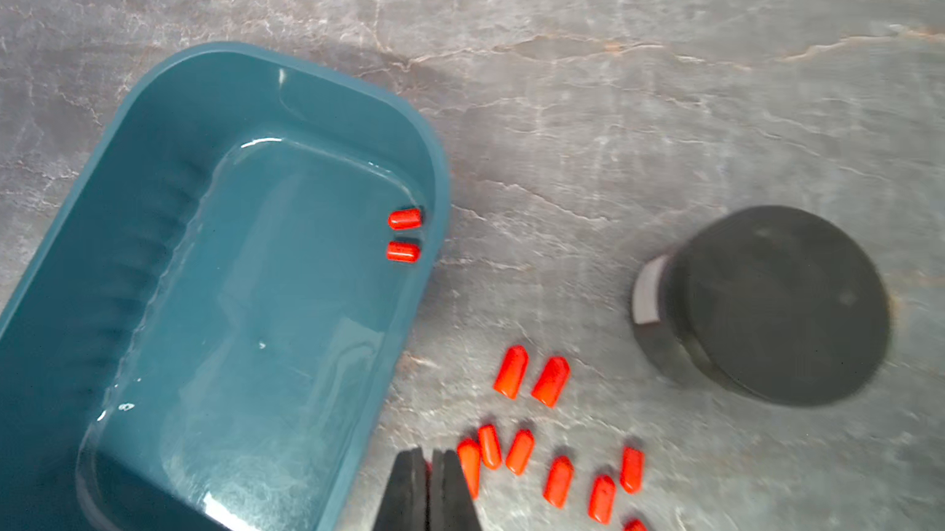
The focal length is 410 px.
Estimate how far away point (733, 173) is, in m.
0.220
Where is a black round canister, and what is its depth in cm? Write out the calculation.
Pixel: (759, 311)
Edge pixels: (743, 393), (785, 207)
Size in pixels = √((785 − 743)² + (393 − 207)²) = 191 px
True size ≈ 6.8 cm
Distance from the camera = focal length × true size / size in pixels = 410 × 6.8 / 191 = 14.6 cm
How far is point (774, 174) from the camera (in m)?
0.218
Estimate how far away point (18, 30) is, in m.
0.299
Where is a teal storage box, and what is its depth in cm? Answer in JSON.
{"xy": [149, 449], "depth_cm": 22.0}
